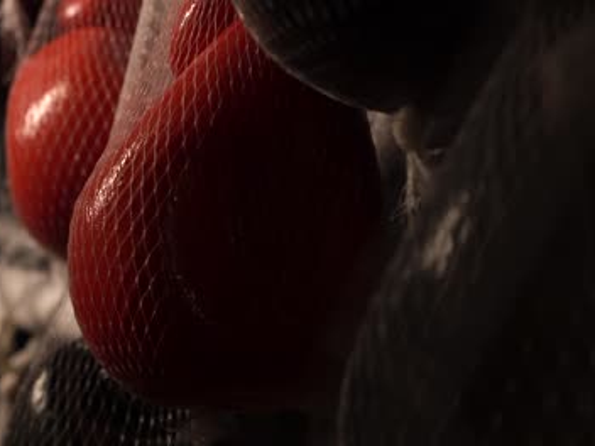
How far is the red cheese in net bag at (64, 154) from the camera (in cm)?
45.7
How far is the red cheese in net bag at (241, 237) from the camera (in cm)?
34.2
